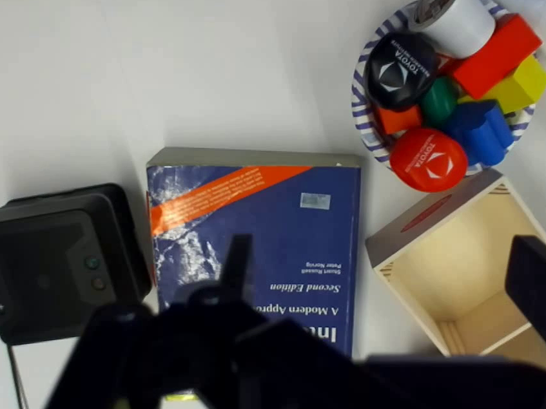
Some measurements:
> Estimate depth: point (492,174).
The z-distance from the camera to point (492,174) is 0.385 meters.
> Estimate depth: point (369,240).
The z-distance from the camera to point (369,240) is 0.456 meters.
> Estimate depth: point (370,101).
The z-distance from the camera to point (370,101) is 0.398 meters.
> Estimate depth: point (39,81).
The z-distance from the camera to point (39,81) is 0.437 meters.
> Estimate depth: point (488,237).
The z-distance from the camera to point (488,237) is 0.448 meters.
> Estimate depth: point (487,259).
The z-distance from the camera to point (487,259) is 0.455 meters.
